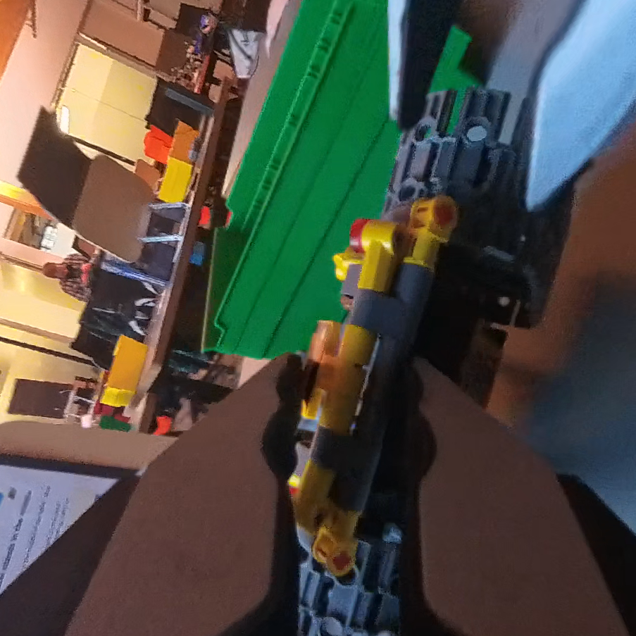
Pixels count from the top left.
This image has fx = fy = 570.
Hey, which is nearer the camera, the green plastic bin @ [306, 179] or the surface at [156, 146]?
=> green plastic bin @ [306, 179]
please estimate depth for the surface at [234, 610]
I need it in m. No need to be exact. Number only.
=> 0.07
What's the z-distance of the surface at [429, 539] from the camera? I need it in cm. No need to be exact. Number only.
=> 8
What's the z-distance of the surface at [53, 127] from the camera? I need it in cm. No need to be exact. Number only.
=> 198
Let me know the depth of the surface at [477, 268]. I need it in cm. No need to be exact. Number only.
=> 15
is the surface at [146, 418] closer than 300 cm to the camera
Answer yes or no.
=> yes
